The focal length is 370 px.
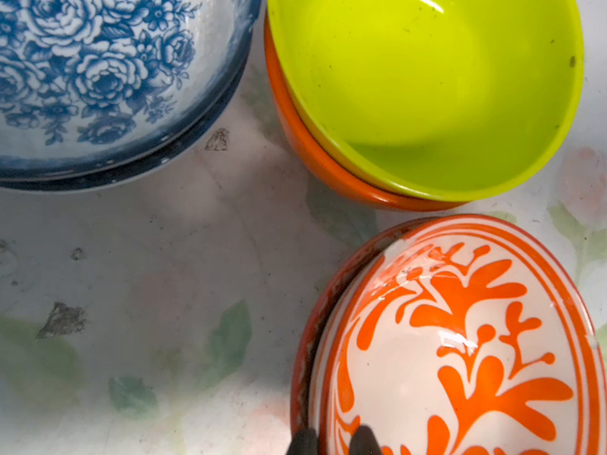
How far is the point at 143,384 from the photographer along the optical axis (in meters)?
0.160

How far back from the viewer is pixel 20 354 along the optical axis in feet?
0.502

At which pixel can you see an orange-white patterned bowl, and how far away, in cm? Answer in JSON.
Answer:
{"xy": [465, 372], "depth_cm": 14.7}

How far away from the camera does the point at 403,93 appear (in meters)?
0.158

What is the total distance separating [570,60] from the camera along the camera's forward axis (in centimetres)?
12.5

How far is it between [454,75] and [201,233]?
0.422ft

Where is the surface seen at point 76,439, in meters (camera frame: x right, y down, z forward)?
(-0.086, 0.076, 0.153)

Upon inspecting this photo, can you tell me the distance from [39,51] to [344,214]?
5.35 inches

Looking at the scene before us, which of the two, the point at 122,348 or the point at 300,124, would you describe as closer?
the point at 300,124

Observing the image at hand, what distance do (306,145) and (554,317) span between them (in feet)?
0.363

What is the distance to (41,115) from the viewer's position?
14.2cm

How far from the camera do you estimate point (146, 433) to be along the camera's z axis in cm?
15.8

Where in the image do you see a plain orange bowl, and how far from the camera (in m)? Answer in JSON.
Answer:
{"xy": [314, 152], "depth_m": 0.125}

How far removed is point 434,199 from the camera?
4.58 inches

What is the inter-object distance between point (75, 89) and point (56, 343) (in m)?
0.092

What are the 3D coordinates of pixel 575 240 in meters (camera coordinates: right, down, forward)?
(0.165, 0.007, 0.214)

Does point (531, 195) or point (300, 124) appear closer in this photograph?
point (300, 124)

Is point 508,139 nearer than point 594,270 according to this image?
Yes

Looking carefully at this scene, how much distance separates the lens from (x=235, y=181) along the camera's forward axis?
0.580 feet
